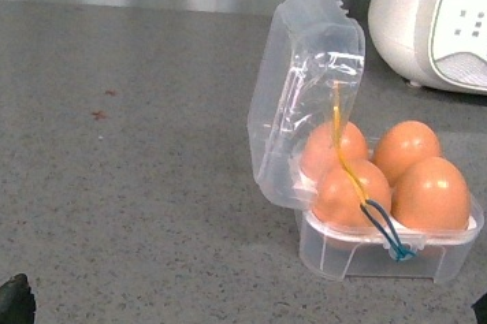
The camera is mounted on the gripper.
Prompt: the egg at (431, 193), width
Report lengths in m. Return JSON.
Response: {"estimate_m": 0.040}

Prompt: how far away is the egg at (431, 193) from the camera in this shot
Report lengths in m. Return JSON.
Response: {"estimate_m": 0.292}

